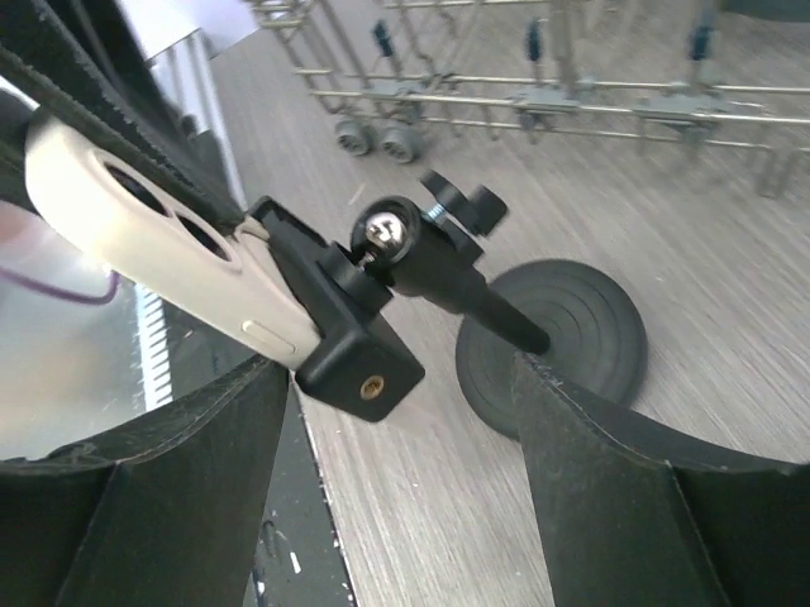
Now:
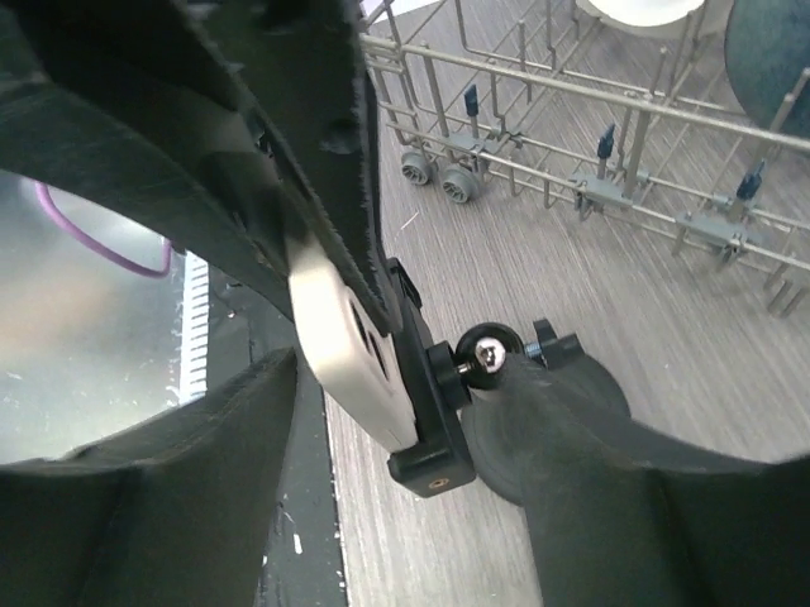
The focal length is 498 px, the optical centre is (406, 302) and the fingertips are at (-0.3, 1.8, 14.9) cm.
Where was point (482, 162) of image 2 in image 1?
[414, 107]
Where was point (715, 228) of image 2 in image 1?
[675, 105]
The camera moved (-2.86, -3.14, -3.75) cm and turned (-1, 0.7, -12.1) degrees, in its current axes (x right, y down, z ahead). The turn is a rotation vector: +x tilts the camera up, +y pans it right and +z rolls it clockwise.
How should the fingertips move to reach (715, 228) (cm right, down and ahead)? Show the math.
Same point in image 1: (675, 105)
Lens distortion: small
With the camera's turn undone = (675, 105) rotated by (1, -0.7, 12.1) degrees = (705, 157)
Parallax in y = 157 − 228 = -71 px
Pixels from centre = 157 − 302 = -145 px
Depth = (focal length × move down − pixels from centre × move ahead) ÷ parallax = (498 × (-3.14) − (-145) × (-3.75)) ÷ (-71) = (-1563.72 − 543.75) ÷ (-71) = -2107.47 ÷ (-71) = 29.7 cm
Right of the camera ≈ 18.7 cm
Down from the camera ≈ -4.5 cm
From the fingertips = (right, down, depth) − fingertips = (18.7, -4.5, 29.7) − (-0.3, 1.8, 14.9) = (19.0, -6.3, 14.8) cm
Would closing now pinch that exact spot? no
